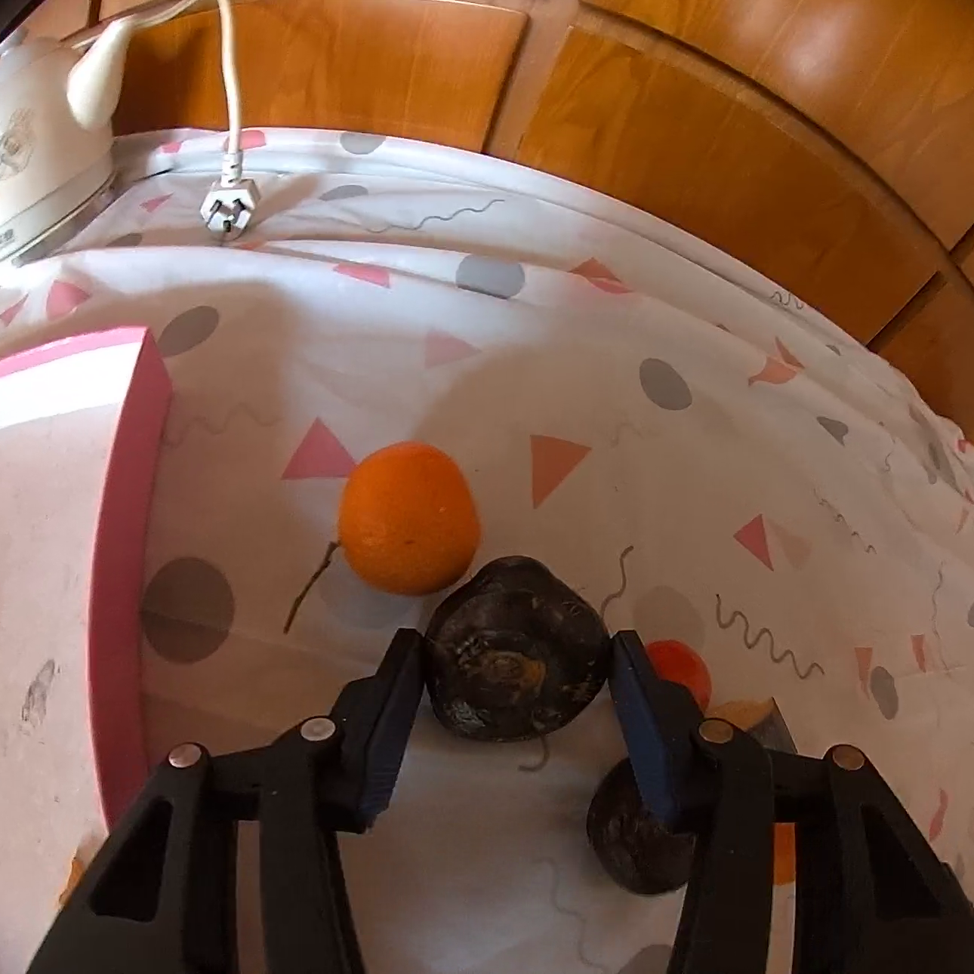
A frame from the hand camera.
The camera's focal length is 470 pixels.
Grasp planning: width of the orange?
(A) 36 mm
(B) 66 mm
(C) 20 mm
(D) 118 mm
(A) 36 mm
how far away is the small red fruit from the camera in this shot
(A) 32 mm
(B) 124 mm
(C) 50 mm
(D) 79 mm
(B) 124 mm
The pink tray at (134, 522) and the small red fruit at (682, 665): distance?
(A) 165 mm
(B) 90 mm
(A) 165 mm
